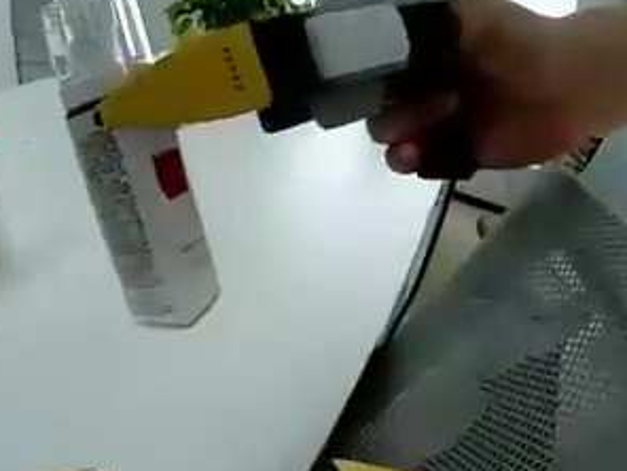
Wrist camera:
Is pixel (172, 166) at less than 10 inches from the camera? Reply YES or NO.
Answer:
YES
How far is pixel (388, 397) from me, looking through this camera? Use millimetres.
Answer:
About 255 millimetres
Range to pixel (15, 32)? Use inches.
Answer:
About 109.4 inches
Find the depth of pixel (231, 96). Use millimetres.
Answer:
About 123 millimetres
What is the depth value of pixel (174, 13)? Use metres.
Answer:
About 1.067 metres
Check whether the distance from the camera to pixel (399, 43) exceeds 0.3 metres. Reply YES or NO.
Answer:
NO
